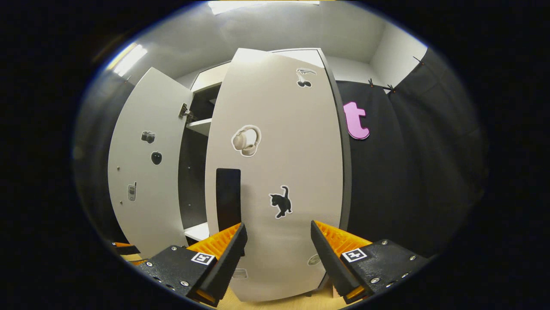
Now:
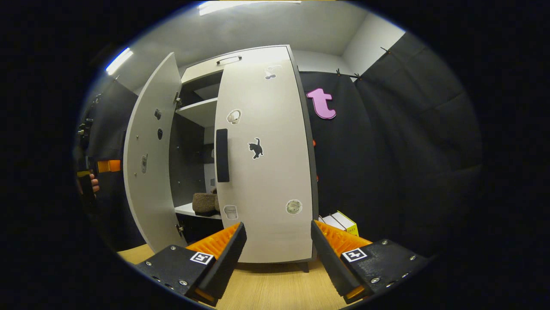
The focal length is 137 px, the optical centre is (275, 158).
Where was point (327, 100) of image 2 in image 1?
[360, 117]
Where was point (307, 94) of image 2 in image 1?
[339, 109]
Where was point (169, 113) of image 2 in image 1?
[173, 131]
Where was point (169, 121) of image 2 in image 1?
[174, 139]
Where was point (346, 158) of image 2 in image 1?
[377, 184]
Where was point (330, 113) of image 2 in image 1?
[363, 133]
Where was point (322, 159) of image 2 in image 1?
[353, 186]
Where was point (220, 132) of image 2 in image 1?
[232, 170]
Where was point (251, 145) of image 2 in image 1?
[275, 191]
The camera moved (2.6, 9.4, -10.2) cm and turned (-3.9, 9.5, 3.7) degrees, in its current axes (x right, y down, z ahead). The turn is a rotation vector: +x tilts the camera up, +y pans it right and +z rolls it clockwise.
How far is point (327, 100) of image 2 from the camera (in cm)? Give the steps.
In image 1: (360, 117)
Lens distortion: too large to triangulate
Depth by eye ≈ 87.4 cm
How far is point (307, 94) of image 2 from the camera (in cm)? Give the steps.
In image 1: (339, 109)
Lens distortion: too large to triangulate
Depth by eye ≈ 88.3 cm
